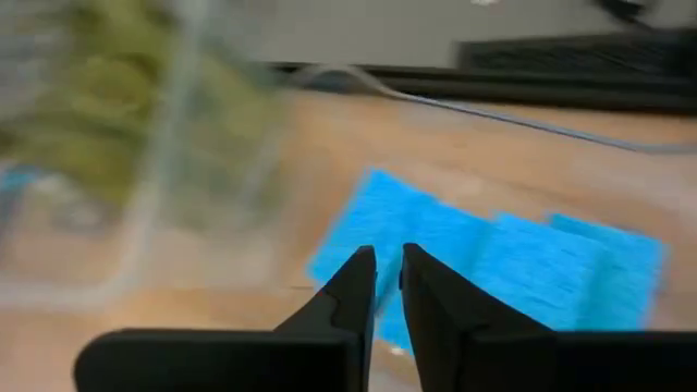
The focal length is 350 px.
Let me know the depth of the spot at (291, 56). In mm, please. It's roughly 365 mm from the lens.
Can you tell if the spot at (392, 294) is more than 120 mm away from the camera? Yes
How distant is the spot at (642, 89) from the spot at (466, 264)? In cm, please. Looks like 16.5 cm.
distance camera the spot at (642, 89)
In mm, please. It's 230 mm away.
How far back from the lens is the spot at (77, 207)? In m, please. Roughly 0.447 m.
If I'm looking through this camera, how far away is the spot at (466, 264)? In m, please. 0.228 m from the camera.
